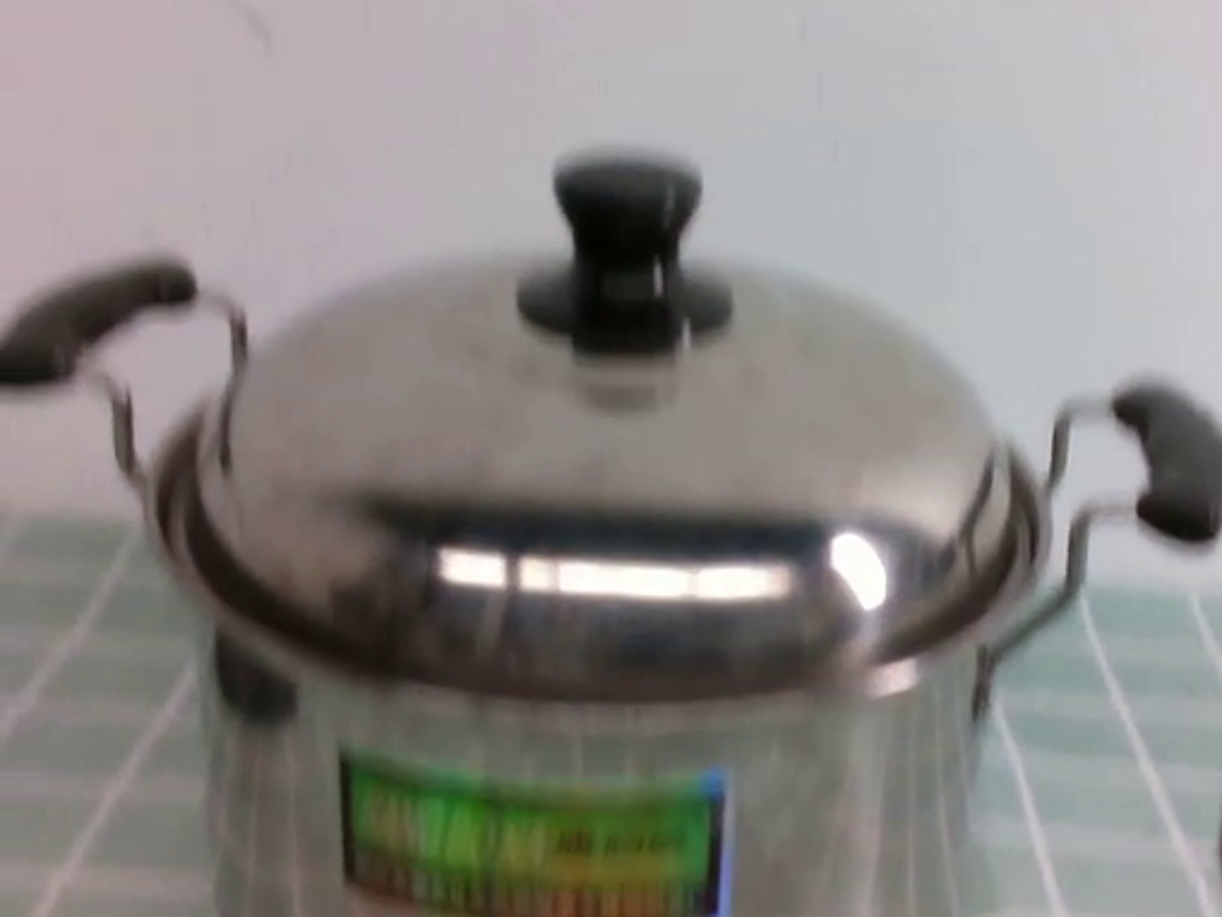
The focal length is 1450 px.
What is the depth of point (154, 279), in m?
0.41
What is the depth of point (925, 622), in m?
0.33
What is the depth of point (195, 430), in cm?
36.6
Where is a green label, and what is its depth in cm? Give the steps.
Location: (435, 843)
Opposite edges: (345, 832), (724, 853)
Apparent size = √((724 − 345)² + (853 − 832)²) = 380 px
Actual size ≈ 8.1 cm
Distance from the camera = focal length × actual size ÷ apparent size = 1450 × 8.1 ÷ 380 = 30.9 cm
